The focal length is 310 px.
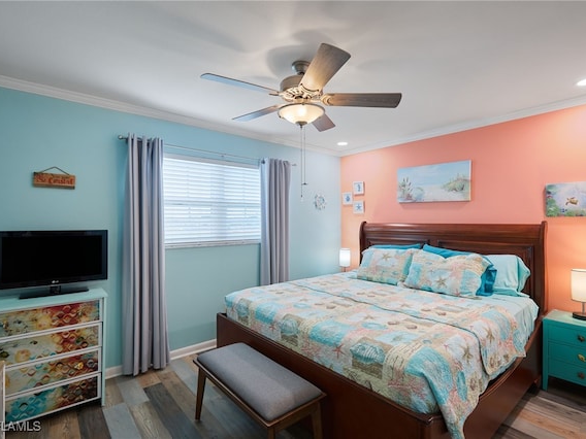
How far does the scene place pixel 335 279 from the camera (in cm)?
351

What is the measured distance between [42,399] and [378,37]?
338cm

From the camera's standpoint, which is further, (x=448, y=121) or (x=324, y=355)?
(x=448, y=121)

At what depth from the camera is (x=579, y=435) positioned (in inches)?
80.3

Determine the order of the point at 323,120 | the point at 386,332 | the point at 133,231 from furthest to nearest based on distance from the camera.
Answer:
1. the point at 133,231
2. the point at 323,120
3. the point at 386,332

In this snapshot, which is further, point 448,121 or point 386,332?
point 448,121

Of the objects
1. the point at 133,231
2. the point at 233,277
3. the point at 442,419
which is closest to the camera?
the point at 442,419

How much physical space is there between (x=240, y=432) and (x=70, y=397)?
1.35 meters

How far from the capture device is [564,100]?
9.08ft

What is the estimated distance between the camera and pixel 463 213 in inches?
139

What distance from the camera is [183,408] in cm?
242

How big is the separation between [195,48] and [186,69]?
0.32 metres

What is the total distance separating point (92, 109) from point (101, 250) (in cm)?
129

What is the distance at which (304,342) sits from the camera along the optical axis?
6.69 feet

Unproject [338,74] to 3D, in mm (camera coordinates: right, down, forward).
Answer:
(349, -1096, 2319)

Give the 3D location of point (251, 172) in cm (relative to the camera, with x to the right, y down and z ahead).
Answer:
(-53, -60, 397)

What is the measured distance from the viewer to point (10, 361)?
2.18 metres

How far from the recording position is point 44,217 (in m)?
2.64

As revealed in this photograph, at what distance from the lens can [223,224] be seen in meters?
3.72

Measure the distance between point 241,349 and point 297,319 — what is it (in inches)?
19.8

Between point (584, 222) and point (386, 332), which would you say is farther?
point (584, 222)

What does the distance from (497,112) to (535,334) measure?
7.04 feet

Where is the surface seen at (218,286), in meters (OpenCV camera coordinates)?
(-0.87, 0.79, 3.63)
